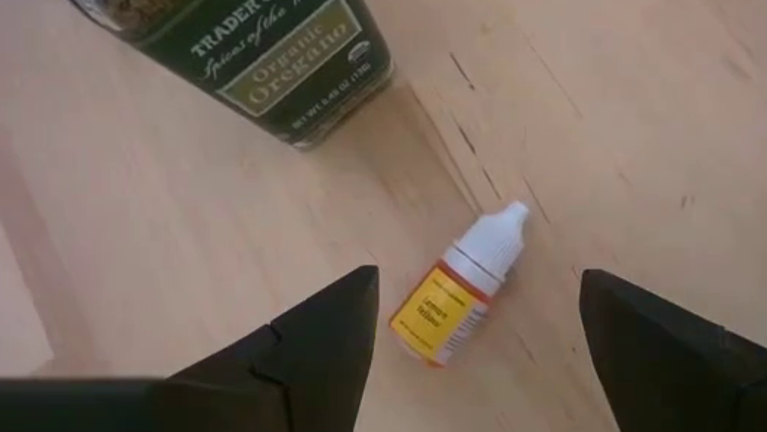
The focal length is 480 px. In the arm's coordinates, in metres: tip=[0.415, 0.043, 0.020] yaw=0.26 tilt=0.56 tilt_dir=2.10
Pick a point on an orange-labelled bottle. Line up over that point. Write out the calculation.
Orange-labelled bottle: at (455, 296)
Spot straight below the gripper: (494, 284)
Gap right in the image ≈ -0.009 m
Gap up in the image ≈ -0.004 m
Image right, in the arm's axes = (cos(yaw), sin(yaw)) = (cos(0.26), sin(0.26)) = (0.966, 0.257)
Image up, in the arm's axes = (-sin(yaw), cos(yaw)) = (-0.257, 0.966)
Move = gap right × image right + gap up × image up = -0.009 × (0.966, 0.257) + (-0.004) × (-0.257, 0.966) = (-0.008, -0.006) m
Target = tip + move = (0.415, 0.043) + (-0.008, -0.006) = (0.407, 0.037) m
Distance to move = √((-0.008)² + (-0.006)²) = 0.010 m
Lined up before the move (within 0.02 m)? 0.010 < 0.02, so yes
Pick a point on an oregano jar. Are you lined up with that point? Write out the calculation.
Oregano jar: at (228, 30)
Spot straight below the gripper: (494, 284)
Gap right in the image ≈ -0.046 m
Gap up in the image ≈ 0.046 m
Image right, in the arm's axes = (cos(yaw), sin(yaw)) = (cos(0.26), sin(0.26)) = (0.966, 0.257)
Image up, in the arm's axes = (-sin(yaw), cos(yaw)) = (-0.257, 0.966)
Move = gap right × image right + gap up × image up = -0.046 × (0.966, 0.257) + 0.046 × (-0.257, 0.966) = (-0.056, 0.033) m
Target = tip + move = (0.415, 0.043) + (-0.056, 0.033) = (0.359, 0.076) m
Distance to move = √((-0.056)² + 0.033²) = 0.065 m
Lined up (within 0.02 m)? 0.065 ≥ 0.02, so no
